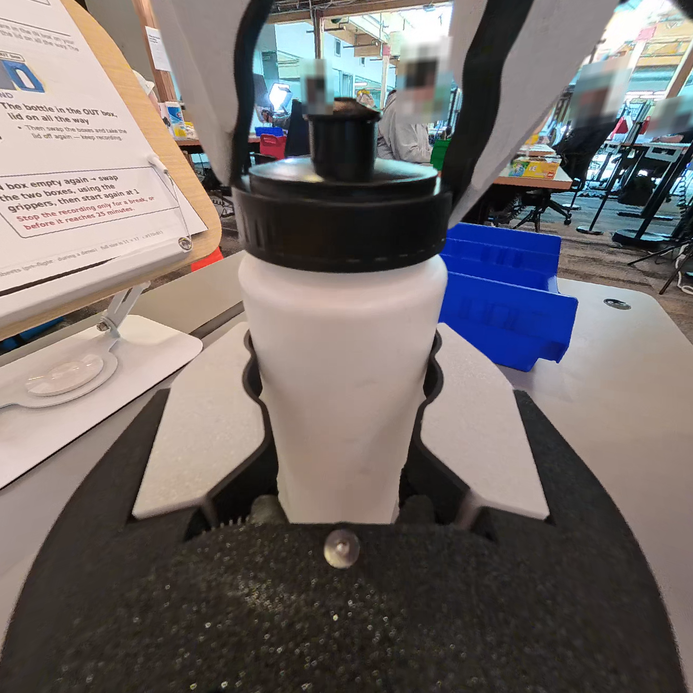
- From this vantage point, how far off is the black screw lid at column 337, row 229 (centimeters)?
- Around 6.5 cm.
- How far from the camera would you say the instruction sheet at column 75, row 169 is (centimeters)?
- The depth is 22.5 cm.
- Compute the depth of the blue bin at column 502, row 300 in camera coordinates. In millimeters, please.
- It's 290 mm away.
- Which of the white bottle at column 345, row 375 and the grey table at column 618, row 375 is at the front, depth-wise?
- That's the white bottle.
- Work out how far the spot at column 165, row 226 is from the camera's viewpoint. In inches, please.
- 10.6 in or so.
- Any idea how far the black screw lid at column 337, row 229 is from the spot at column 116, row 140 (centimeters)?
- About 31.4 cm.
